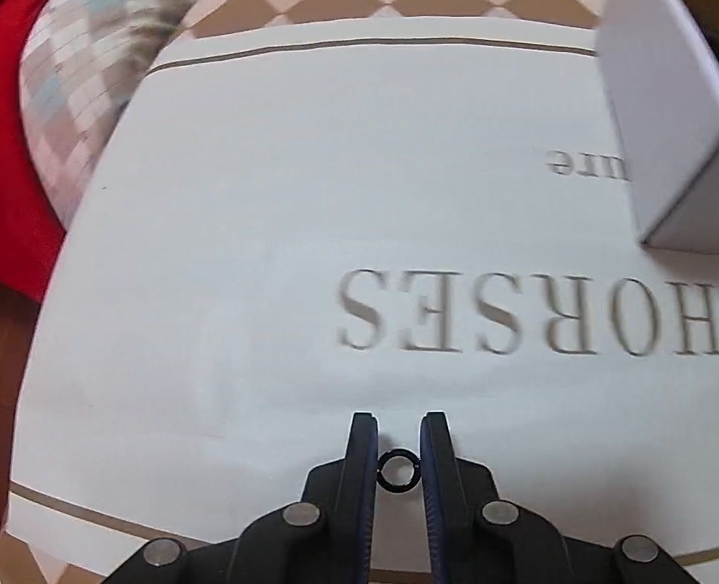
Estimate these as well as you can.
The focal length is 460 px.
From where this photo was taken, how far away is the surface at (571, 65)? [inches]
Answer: 7.2 inches
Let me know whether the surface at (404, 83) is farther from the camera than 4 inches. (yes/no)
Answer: Yes
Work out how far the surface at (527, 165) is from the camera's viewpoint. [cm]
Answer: 16.5 centimeters
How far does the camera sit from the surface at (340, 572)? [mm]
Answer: 64 millimeters
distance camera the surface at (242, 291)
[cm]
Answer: 16.3 centimeters
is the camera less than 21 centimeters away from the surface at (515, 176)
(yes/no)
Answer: Yes
